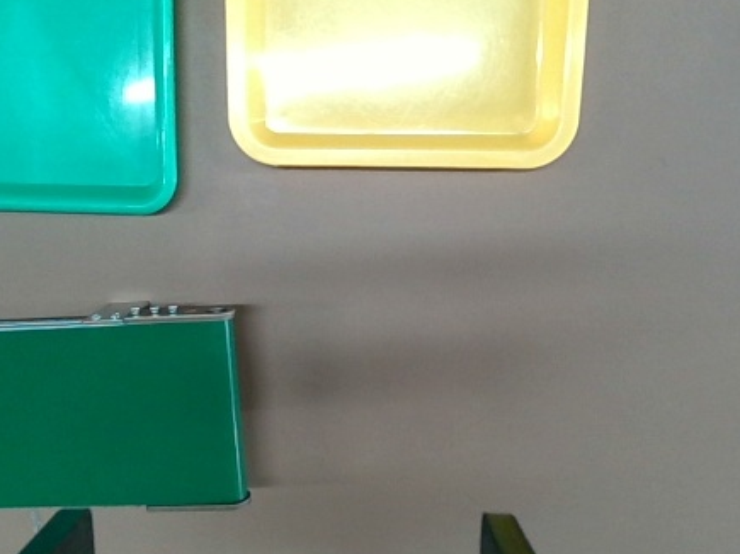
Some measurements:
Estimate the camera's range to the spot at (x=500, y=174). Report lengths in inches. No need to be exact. Approximately 21 in.
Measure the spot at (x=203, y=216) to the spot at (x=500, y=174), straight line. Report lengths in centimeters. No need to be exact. About 25 cm apart.
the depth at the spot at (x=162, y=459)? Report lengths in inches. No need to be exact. Depth: 20 in.
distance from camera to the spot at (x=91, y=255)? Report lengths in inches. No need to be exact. Close to 22 in.
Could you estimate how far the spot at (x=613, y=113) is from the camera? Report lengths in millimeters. It's roughly 531 mm from the lens.
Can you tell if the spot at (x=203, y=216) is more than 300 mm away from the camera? Yep.
